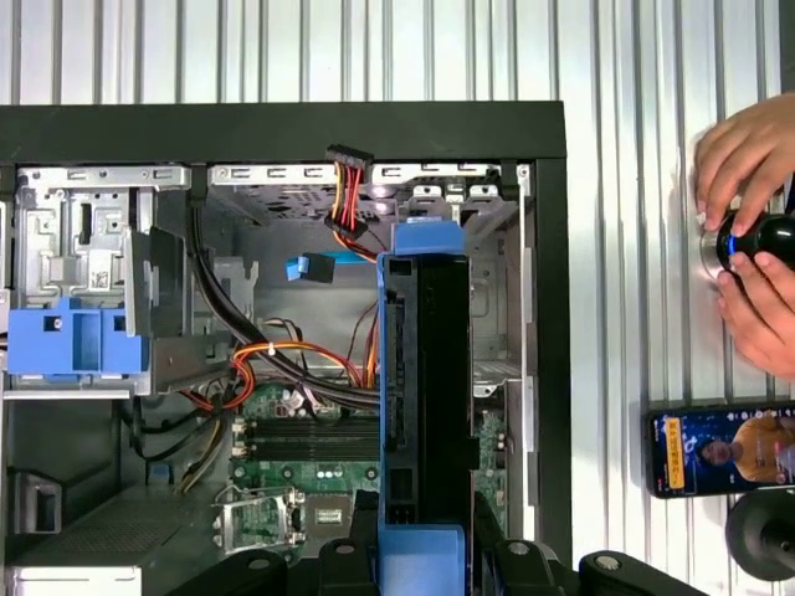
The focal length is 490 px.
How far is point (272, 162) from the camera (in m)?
0.292
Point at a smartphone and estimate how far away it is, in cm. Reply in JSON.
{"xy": [722, 450], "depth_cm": 44.2}
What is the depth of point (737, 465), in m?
0.442
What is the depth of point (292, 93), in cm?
46.8
